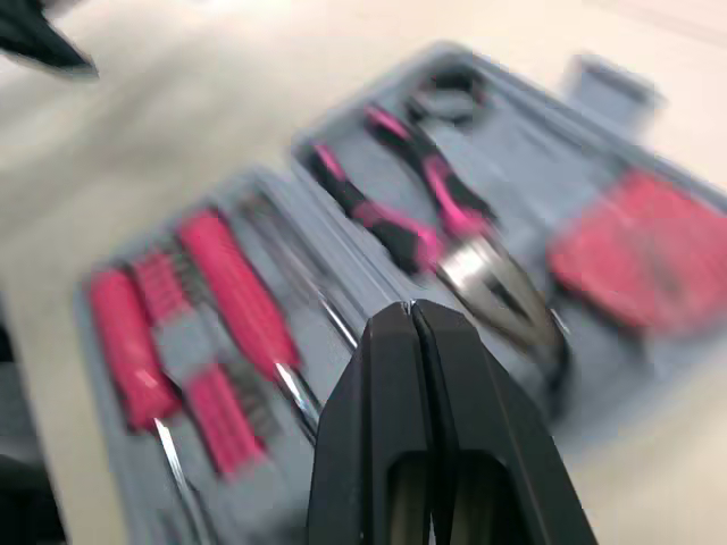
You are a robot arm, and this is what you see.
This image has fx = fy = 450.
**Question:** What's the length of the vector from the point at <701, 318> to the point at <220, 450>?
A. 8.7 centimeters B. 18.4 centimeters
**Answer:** B.

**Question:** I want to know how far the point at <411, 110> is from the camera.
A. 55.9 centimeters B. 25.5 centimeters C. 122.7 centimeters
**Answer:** B.

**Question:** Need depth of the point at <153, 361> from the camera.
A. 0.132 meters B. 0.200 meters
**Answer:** B.

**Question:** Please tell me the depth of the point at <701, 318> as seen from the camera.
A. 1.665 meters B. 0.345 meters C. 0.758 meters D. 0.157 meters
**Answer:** D.

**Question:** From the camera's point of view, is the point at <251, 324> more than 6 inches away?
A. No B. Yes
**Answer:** B.

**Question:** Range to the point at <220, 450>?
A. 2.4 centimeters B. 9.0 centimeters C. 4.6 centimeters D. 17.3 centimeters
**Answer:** D.

